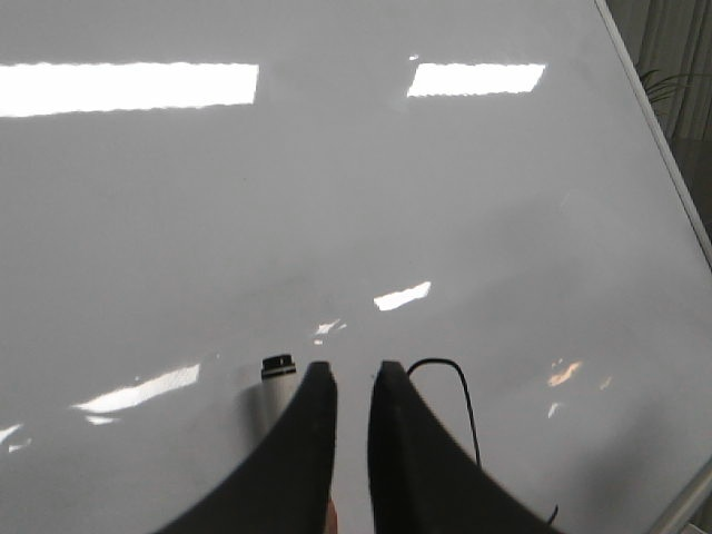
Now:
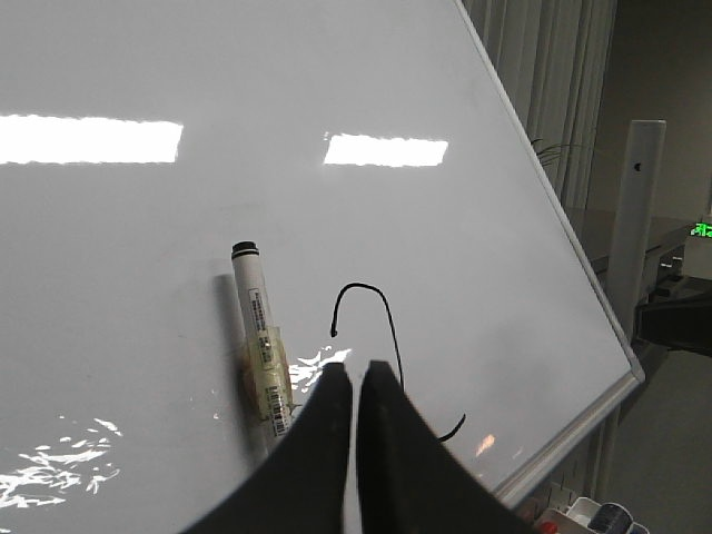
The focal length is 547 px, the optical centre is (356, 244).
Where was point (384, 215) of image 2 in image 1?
[463, 257]
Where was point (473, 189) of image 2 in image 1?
[578, 198]
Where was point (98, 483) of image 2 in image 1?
out of view
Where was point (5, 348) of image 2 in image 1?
out of view
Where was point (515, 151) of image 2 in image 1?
[634, 135]
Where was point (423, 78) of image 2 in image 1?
[520, 57]
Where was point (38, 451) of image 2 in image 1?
out of view
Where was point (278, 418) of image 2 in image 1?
out of view
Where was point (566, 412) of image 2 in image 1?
[678, 473]
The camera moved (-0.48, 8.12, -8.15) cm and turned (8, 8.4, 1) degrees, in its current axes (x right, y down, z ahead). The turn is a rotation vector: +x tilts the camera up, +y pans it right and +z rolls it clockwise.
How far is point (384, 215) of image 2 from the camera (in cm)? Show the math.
Match in image 1: (463, 257)
Lens distortion: small
Without the rotation = (463, 257) rotated by (-8, -8.4, -1) degrees = (383, 332)
Disparity in y = 332 - 215 = 117 px
Pixels from centre = 332 - 244 = 88 px
Depth = (focal length × move down - pixels from centre × move ahead) / disparity = (547 × 8.12 - 88 × (-8.15)) / 117 = (4441.64 - (-717.2)) / 117 = 5158.84 / 117 = 44.1 cm
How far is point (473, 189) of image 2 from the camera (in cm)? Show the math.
Match in image 1: (578, 198)
Lens distortion: small
Without the rotation = (578, 198) rotated by (-8, -8.4, -1) degrees = (489, 272)
Disparity in y = 272 - 189 = 83 px
Pixels from centre = 272 - 244 = 28 px
Depth = (focal length × move down - pixels from centre × move ahead) / disparity = (547 × 8.12 - 28 × (-8.15)) / 83 = (4441.64 - (-228.2)) / 83 = 4669.84 / 83 = 56.3 cm
